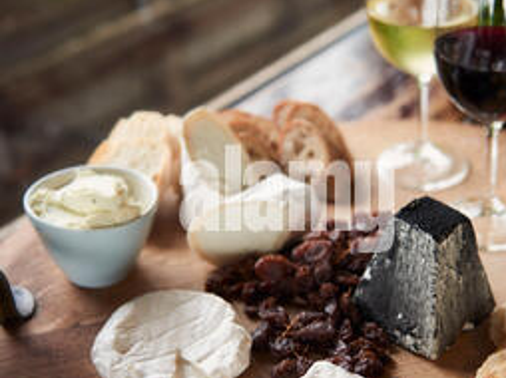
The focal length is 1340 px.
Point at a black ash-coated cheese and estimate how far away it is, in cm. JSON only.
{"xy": [427, 279], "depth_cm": 76.1}
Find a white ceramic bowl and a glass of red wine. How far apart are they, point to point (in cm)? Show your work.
White ceramic bowl: at (96, 243), depth: about 81.3 cm
Glass of red wine: at (503, 58), depth: about 80.7 cm
Offset across the image: about 27.0 cm
Depth offset = 81.3 - 80.7 = 0.6 cm
Total distance = sqrt(offset across the image^2 + depth offset^2) = sqrt(27.0^2 + 0.6^2) = 27.0 cm
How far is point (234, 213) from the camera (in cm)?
84.1
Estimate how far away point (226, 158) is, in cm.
91.1
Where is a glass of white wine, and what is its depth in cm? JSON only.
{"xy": [415, 28], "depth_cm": 89.1}
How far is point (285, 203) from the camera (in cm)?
84.5
